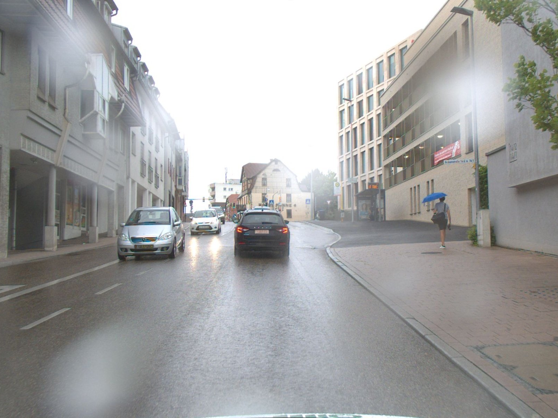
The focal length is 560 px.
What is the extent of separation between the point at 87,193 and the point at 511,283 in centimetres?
2645

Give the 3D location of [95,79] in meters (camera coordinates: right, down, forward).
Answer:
(-7.56, -5.08, 23.33)

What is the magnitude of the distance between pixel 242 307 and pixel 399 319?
7.83ft

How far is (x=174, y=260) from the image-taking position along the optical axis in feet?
56.1

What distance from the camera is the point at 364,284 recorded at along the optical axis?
11595 mm

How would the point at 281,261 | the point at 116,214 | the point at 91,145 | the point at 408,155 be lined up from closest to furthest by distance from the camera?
1. the point at 281,261
2. the point at 91,145
3. the point at 116,214
4. the point at 408,155

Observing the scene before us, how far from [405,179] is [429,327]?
42.9 m

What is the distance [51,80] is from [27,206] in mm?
7169

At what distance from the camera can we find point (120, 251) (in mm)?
20720

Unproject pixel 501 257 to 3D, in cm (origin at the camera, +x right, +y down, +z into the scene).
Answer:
(592, 125, 1489)

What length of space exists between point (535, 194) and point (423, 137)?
28.4 meters

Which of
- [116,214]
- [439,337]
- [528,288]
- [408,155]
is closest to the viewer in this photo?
[439,337]

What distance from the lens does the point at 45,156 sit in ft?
66.7

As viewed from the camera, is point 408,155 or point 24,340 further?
point 408,155

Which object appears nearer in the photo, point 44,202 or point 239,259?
point 239,259

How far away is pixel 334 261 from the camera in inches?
657

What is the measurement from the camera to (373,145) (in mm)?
73588

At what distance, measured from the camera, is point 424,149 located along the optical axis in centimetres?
4886

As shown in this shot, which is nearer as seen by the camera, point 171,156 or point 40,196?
point 40,196

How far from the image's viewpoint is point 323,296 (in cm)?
993

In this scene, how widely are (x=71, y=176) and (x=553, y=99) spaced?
2163 centimetres

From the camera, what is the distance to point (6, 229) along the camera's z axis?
59.0 feet

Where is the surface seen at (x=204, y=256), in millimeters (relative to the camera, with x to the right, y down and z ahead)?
(-2391, 1444, 18164)
